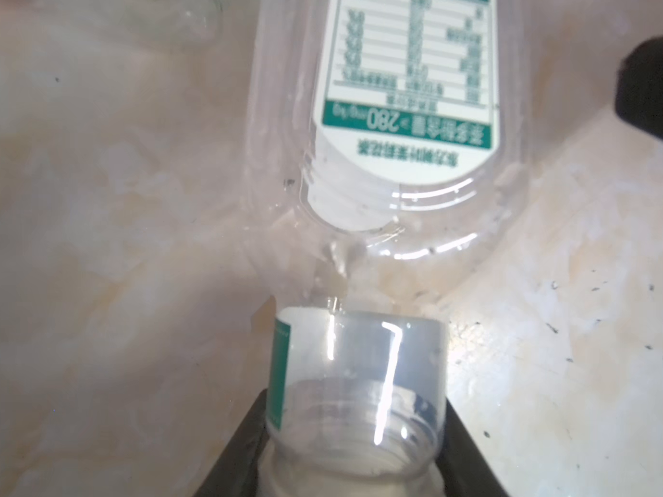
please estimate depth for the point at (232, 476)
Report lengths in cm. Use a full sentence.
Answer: The estimated depth of the point at (232, 476) from the camera is 6.5 centimeters.
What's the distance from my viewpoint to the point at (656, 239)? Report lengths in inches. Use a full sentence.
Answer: The point at (656, 239) is at a depth of 6.0 inches.
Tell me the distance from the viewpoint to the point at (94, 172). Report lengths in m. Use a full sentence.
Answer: The distance from the camera to the point at (94, 172) is 0.114 meters.
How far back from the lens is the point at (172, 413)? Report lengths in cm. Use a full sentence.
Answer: In camera coordinates, the point at (172, 413) has a depth of 11.2 centimeters.
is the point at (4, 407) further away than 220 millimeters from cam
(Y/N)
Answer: N
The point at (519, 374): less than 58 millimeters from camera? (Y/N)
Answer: N
